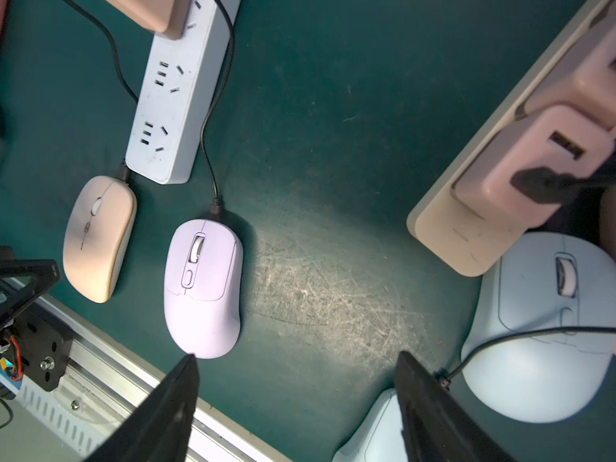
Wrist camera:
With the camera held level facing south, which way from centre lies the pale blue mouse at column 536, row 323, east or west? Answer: West.
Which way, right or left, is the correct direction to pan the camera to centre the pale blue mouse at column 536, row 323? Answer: Right.
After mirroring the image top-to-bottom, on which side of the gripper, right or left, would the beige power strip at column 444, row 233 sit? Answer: Right.
